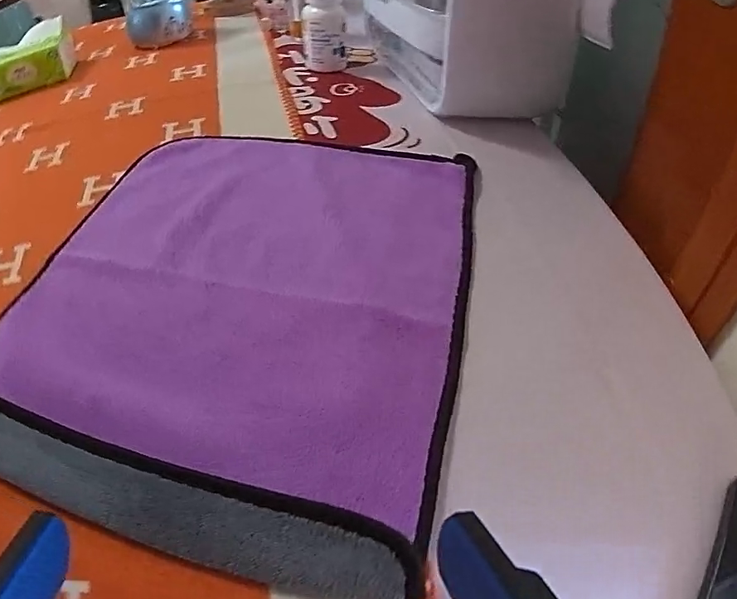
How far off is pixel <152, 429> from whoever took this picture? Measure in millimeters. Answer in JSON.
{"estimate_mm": 237}
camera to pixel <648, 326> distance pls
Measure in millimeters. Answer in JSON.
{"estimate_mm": 334}
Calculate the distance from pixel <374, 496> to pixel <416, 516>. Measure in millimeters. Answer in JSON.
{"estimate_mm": 23}
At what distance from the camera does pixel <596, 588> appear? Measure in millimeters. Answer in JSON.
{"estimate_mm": 208}
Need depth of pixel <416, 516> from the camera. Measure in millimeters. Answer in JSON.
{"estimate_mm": 221}
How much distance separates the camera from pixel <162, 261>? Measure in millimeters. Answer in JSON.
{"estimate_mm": 326}
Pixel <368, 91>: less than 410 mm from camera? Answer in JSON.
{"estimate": false}
